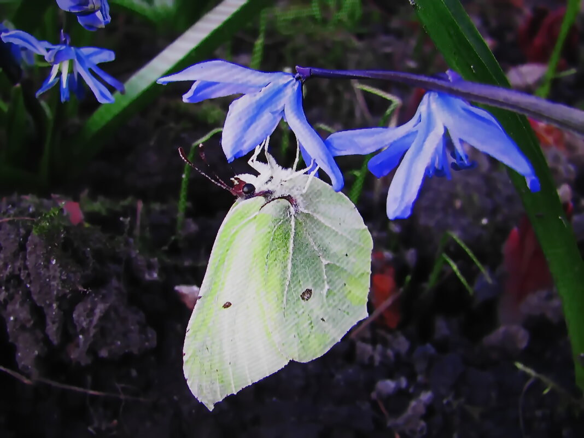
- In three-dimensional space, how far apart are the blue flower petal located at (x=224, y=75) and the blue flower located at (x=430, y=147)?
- 28 mm
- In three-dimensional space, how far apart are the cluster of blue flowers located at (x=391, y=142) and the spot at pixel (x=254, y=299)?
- 34 mm
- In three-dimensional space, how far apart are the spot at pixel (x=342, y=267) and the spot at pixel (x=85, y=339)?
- 48 mm
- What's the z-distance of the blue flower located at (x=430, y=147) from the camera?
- 102 mm
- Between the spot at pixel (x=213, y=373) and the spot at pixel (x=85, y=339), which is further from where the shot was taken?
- The spot at pixel (x=85, y=339)
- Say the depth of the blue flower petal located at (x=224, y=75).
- 105 mm
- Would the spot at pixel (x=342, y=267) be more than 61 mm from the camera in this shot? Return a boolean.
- True
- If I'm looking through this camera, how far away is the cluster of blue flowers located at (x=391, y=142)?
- 104 mm
